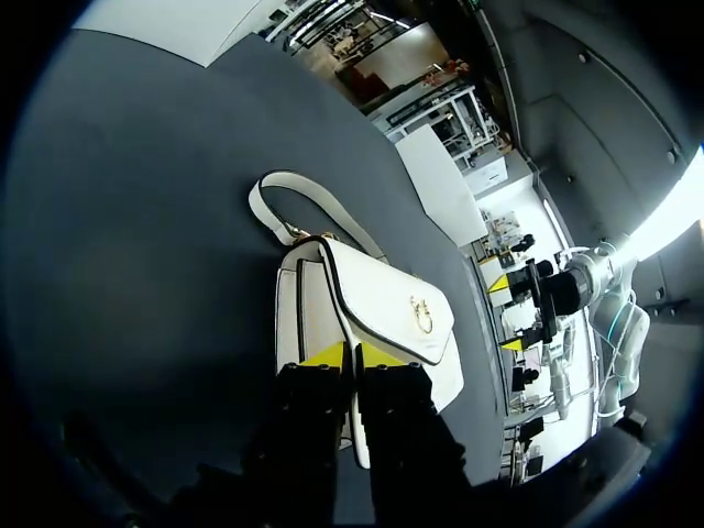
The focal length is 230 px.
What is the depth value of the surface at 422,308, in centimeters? 17.9
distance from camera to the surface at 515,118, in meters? 3.620
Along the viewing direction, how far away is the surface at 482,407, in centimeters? 45.5
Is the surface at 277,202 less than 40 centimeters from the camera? Yes
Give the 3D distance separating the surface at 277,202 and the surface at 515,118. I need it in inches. 241.4
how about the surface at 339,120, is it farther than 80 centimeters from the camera No
